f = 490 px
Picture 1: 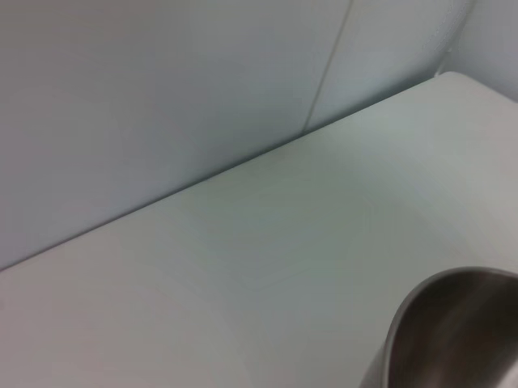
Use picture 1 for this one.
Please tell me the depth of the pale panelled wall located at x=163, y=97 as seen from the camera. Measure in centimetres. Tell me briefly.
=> That's 33.3 cm.
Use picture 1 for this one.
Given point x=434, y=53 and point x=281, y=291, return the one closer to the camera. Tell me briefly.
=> Point x=281, y=291 is closer to the camera.
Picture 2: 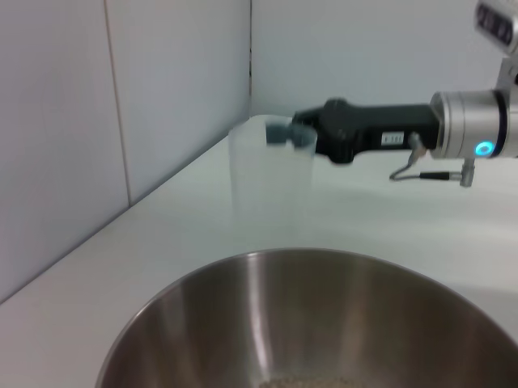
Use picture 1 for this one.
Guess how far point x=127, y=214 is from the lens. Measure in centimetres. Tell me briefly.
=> The camera is 38.7 cm from point x=127, y=214.
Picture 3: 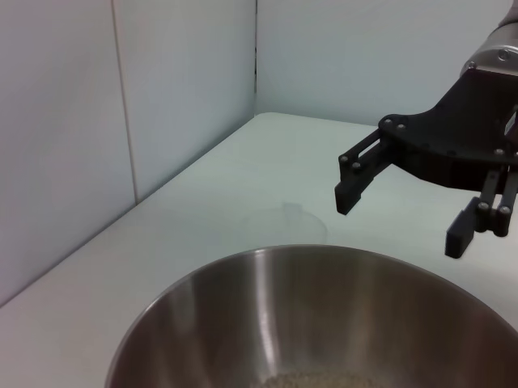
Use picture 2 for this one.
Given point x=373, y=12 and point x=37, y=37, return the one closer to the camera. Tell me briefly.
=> Going with point x=37, y=37.
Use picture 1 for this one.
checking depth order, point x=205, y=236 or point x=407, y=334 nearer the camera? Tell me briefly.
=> Point x=407, y=334 is closer to the camera.
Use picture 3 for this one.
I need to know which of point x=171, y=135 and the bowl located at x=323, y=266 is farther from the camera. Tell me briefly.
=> Point x=171, y=135 is the farther one.
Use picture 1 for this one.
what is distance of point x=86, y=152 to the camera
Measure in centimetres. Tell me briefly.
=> Maybe 31.3 cm.
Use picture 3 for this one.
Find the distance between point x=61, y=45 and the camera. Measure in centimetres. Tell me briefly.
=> Estimated at 43.4 cm.
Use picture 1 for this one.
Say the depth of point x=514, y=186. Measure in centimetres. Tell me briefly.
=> It's about 54.9 cm away.
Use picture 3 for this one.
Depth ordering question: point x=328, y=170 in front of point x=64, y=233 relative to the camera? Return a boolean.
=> false
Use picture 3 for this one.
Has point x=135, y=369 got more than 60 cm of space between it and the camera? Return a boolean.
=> false
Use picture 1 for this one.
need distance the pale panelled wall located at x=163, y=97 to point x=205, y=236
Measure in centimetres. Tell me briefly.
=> It's about 11.3 cm.
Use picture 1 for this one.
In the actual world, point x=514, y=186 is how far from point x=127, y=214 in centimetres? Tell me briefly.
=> It's about 41.9 cm.
